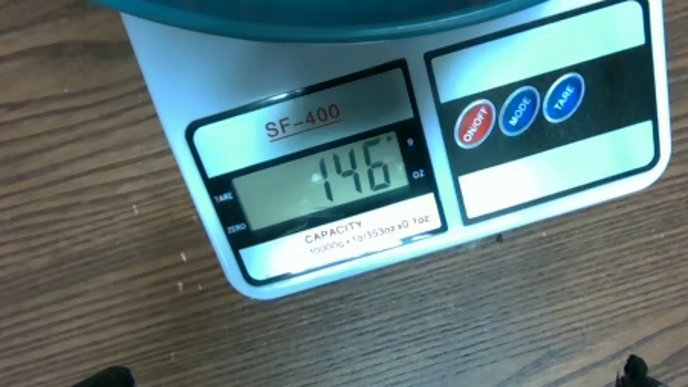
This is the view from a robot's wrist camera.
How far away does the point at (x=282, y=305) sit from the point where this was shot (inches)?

That's 7.2 in.

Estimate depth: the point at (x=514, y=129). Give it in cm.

15.3 cm or so.

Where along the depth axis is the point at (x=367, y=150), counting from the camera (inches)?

Somewhere near 6.1 in.

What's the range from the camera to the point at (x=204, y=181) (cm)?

15.6 cm from the camera.

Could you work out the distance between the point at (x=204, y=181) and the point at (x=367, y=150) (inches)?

Close to 2.0 in.

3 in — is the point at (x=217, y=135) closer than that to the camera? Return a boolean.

false

